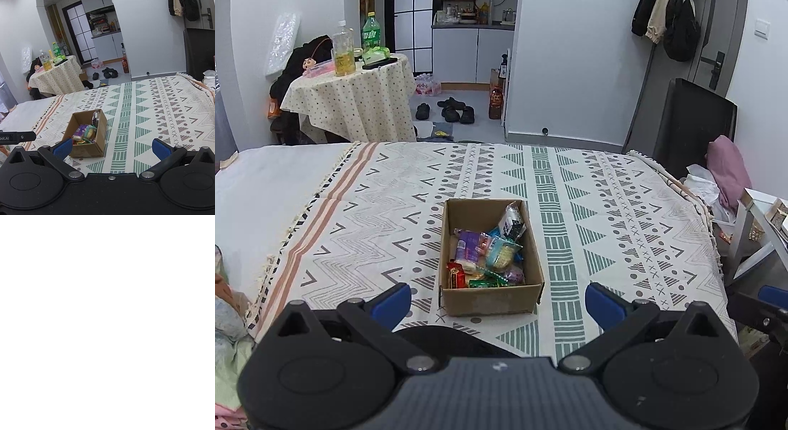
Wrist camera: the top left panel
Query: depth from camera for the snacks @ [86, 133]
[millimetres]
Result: 497 mm.
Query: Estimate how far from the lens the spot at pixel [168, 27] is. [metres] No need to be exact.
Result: 1.24 m.
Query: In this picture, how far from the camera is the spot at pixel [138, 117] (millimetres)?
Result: 577 mm.
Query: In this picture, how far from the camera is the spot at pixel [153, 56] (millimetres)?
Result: 1559 mm.
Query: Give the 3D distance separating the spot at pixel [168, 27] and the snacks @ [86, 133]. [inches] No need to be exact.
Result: 65 in.
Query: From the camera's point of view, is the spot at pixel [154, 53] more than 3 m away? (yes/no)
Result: No.
